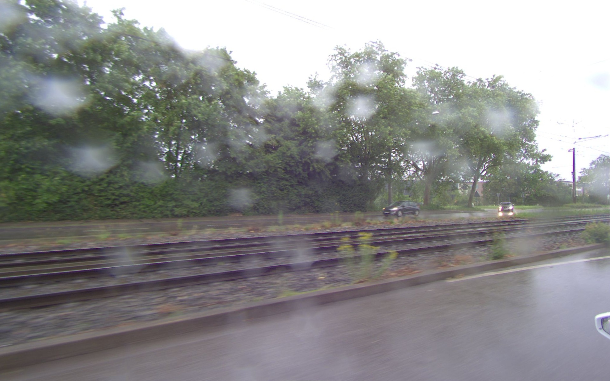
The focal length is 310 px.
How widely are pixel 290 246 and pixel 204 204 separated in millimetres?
18219

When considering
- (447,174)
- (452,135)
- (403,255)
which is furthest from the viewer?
(447,174)

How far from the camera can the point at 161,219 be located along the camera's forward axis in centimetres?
2050

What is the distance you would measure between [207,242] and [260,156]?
1801 centimetres

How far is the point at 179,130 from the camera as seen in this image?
2258cm

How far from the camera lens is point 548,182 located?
78952 millimetres

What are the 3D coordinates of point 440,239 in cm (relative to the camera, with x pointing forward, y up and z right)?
(1071, -154, 456)

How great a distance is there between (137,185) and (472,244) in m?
21.9

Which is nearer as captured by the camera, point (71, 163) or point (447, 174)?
point (71, 163)

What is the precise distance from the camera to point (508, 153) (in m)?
38.4

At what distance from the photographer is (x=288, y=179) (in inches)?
1152

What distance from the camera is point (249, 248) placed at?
8044mm

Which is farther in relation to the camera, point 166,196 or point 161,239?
point 166,196

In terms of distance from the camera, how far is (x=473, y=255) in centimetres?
732

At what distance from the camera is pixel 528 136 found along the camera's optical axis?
1675 inches

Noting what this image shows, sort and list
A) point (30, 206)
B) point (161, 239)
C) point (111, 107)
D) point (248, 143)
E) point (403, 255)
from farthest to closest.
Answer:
1. point (248, 143)
2. point (111, 107)
3. point (30, 206)
4. point (161, 239)
5. point (403, 255)

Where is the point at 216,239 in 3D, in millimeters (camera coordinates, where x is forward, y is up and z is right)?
(10120, -1446, -2940)

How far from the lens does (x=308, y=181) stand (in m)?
30.8

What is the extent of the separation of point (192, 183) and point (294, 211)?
9756 millimetres

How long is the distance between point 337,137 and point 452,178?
103 ft

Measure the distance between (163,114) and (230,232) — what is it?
52.2ft

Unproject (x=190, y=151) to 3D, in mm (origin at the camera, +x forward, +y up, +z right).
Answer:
(25183, 3162, -9387)

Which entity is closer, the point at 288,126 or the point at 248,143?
the point at 248,143
